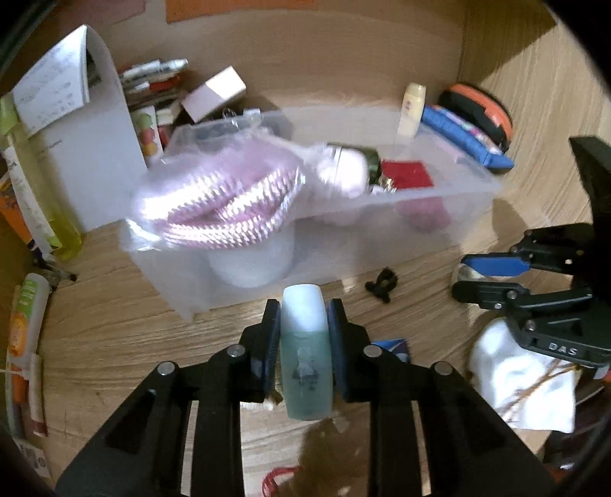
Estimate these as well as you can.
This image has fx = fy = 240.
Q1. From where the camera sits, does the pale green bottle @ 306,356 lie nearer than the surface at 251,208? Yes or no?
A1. No

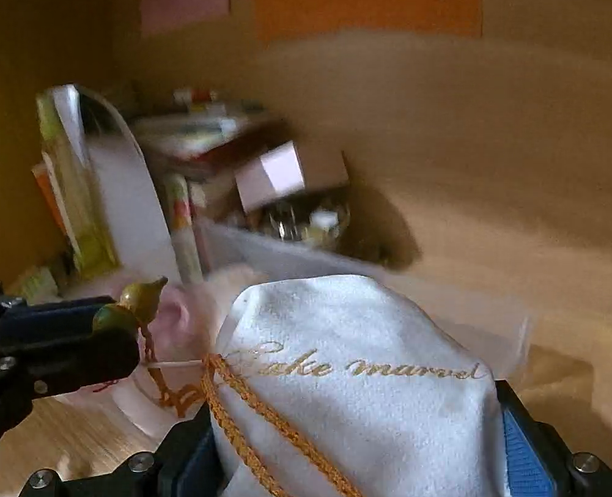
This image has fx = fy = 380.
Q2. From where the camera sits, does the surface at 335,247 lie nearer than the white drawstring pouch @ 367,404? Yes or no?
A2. No

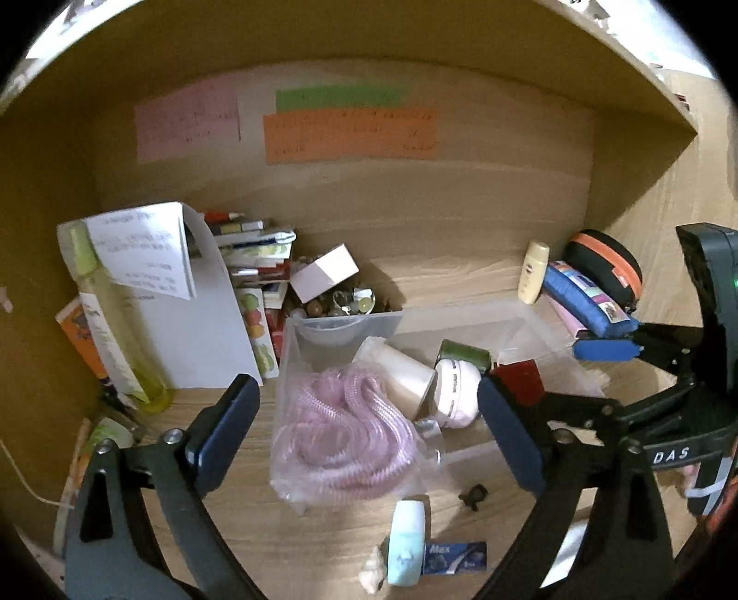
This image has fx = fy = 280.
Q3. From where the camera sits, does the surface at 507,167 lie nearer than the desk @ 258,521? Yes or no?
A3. No

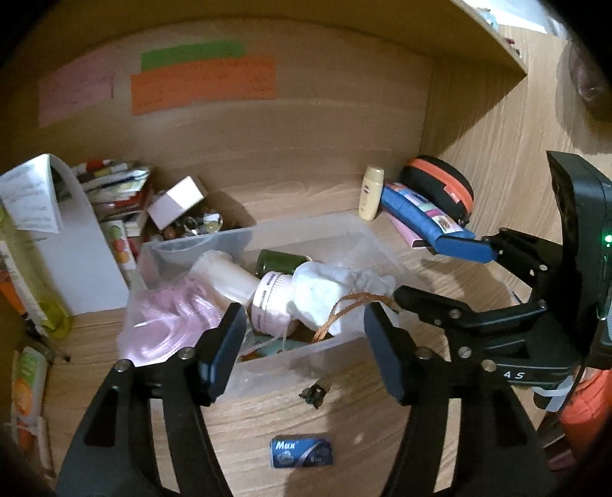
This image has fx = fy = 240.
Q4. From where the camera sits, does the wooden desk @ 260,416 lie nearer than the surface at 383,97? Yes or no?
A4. Yes

